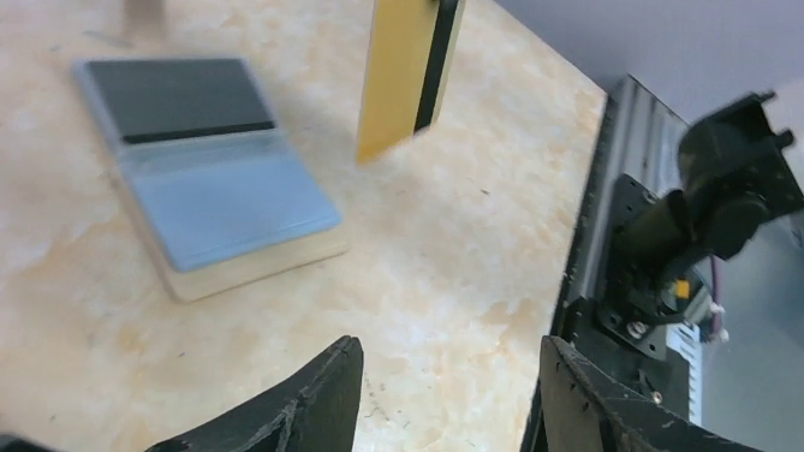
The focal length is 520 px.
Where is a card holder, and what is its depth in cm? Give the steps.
Location: (220, 190)
Edge pixels: (119, 193), (279, 129)
Apparent size = √((279 - 119)² + (193 - 129)²) = 172 px
Real size ≈ 9.6 cm
Depth = focal length × real size / apparent size = 520 × 9.6 / 172 = 29.0 cm
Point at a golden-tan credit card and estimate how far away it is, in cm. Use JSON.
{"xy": [404, 66], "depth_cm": 16.4}
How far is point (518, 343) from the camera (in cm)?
35.1
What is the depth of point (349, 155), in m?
0.354
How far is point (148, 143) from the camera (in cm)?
26.9
